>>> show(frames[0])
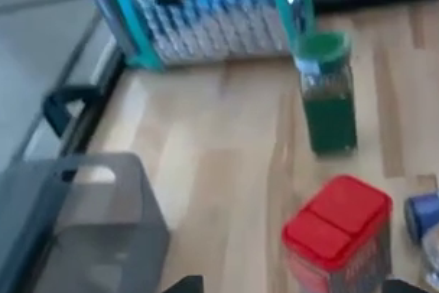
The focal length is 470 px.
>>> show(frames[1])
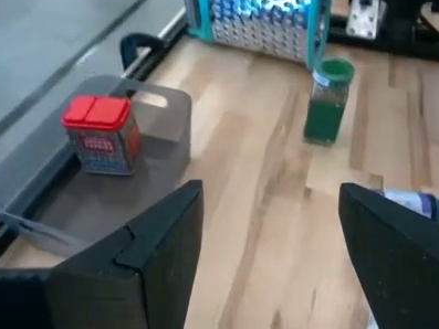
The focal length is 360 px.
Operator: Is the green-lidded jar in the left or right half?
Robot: Right
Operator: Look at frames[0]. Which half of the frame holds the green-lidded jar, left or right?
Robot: Right
